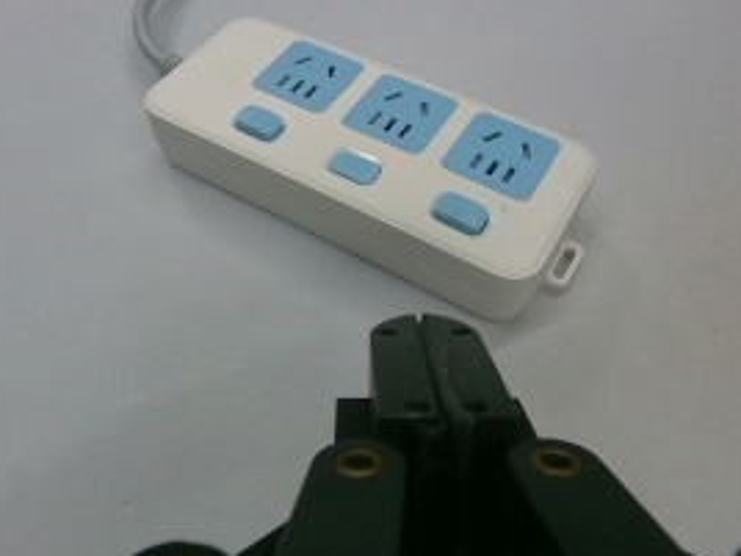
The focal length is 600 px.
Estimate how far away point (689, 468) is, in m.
0.19
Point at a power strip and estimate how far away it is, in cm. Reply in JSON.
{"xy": [371, 145], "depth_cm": 22.0}
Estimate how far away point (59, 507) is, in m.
0.18
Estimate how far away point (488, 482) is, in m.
0.08
